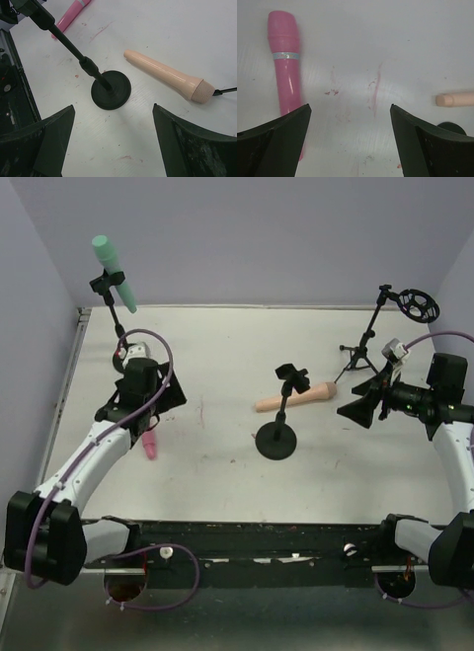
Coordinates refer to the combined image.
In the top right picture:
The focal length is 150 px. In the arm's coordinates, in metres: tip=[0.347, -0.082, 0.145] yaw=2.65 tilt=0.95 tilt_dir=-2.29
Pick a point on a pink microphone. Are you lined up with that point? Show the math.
Pink microphone: at (285, 73)
Spot straight below the gripper: (333, 102)
Error right in the picture ≈ -0.077 m
Error up in the picture ≈ 0.046 m
Picture right, in the arm's axes = (cos(yaw), sin(yaw)) = (cos(2.65), sin(2.65)) = (-0.882, 0.472)
Picture up, in the arm's axes = (-sin(yaw), cos(yaw)) = (-0.472, -0.882)
Move = error right × picture right + error up × picture up = -0.077 × (-0.882, 0.472) + 0.046 × (-0.472, -0.882) = (0.046, -0.077) m
Goal = tip + move = (0.347, -0.082) + (0.046, -0.077) = (0.393, -0.159) m
Distance to move = √(0.046² + (-0.077)²) = 0.090 m
Lined up (within 0.02 m)? 0.090 ≥ 0.02, so no
